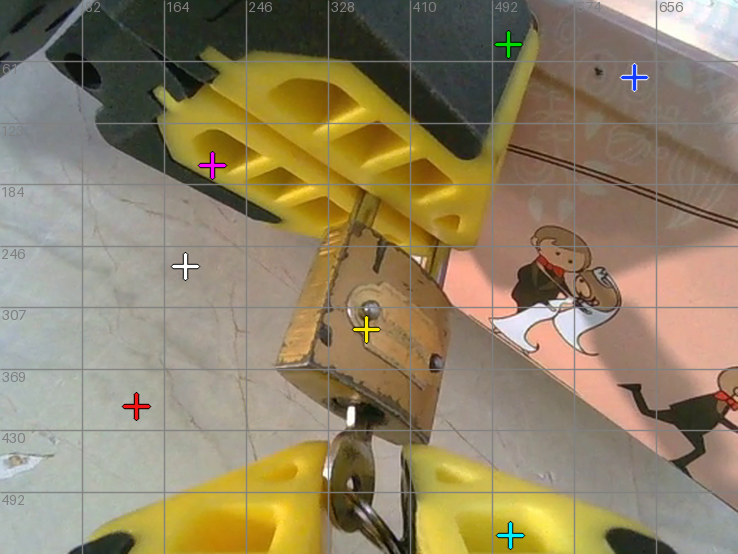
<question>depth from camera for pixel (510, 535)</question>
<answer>Pixel (510, 535) sits about 7.3 cm away.</answer>
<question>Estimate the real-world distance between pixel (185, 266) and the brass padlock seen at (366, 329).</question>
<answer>Just about 9.8 cm.</answer>
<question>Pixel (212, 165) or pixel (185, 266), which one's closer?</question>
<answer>Going with pixel (212, 165).</answer>
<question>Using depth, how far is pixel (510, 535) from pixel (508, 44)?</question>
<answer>Roughly 7.4 cm in a straight line.</answer>
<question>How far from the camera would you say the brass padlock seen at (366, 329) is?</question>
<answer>It's 8.8 cm away.</answer>
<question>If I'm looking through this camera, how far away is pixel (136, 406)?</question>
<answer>Roughly 14.0 cm from the viewpoint.</answer>
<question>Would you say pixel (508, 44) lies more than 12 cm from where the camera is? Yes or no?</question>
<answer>No</answer>
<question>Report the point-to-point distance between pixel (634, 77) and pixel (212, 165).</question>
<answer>Looks like 7.9 cm.</answer>
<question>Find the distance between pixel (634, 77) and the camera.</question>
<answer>Close to 10.5 cm.</answer>
